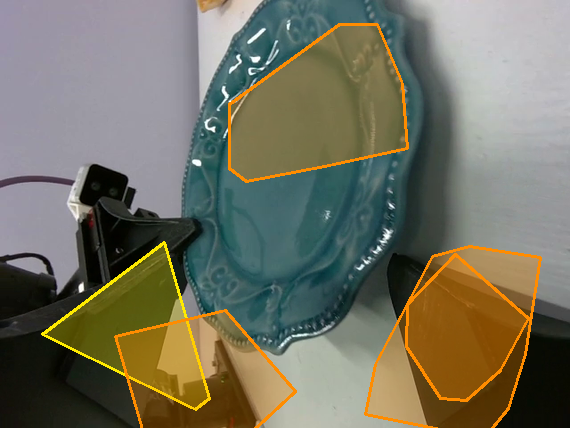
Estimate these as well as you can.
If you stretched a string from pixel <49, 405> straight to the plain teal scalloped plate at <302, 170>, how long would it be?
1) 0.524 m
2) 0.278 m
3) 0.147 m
3
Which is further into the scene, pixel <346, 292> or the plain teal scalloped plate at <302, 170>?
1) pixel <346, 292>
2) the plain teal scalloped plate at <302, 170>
2
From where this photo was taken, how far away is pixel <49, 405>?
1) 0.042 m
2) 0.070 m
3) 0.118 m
2
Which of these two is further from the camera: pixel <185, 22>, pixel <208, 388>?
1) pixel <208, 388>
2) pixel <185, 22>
2
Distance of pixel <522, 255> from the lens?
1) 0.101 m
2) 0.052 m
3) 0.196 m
1
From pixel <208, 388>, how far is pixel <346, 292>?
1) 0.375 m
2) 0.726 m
1
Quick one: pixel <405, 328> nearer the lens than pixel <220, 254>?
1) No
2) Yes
2
